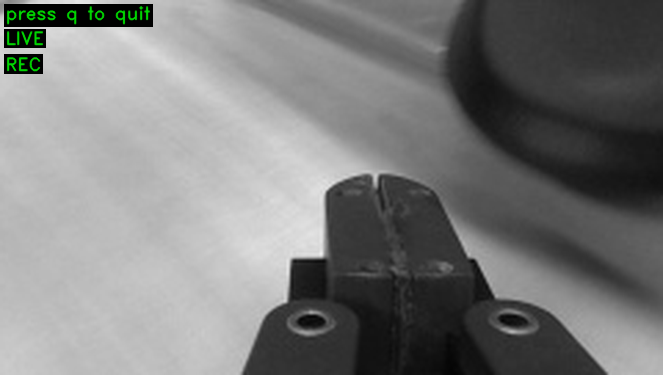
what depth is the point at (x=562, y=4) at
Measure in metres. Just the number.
0.147
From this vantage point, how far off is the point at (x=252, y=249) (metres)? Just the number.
0.171
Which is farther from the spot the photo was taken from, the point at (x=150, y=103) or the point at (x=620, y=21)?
point at (x=150, y=103)
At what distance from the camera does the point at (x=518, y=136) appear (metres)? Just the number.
0.135
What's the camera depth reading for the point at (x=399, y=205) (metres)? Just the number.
0.096
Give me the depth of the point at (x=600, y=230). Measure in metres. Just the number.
0.151
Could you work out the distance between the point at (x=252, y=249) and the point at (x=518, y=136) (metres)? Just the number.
0.079
